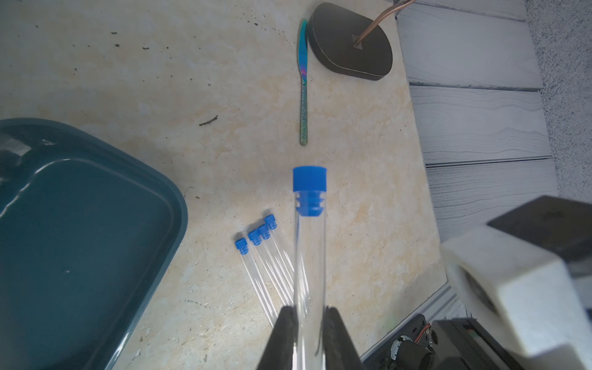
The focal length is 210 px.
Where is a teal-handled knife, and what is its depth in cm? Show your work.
Position in the image: (304, 96)
Endpoints: (302, 20), (302, 145)
Size in the image = 145 − 20 = 125 px
True size ≈ 22.5 cm
Distance from the camera = focal length × true size ÷ size in the image = 210 × 22.5 ÷ 125 = 37.8 cm
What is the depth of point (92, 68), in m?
0.24
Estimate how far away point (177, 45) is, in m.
0.28
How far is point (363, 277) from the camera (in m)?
0.42
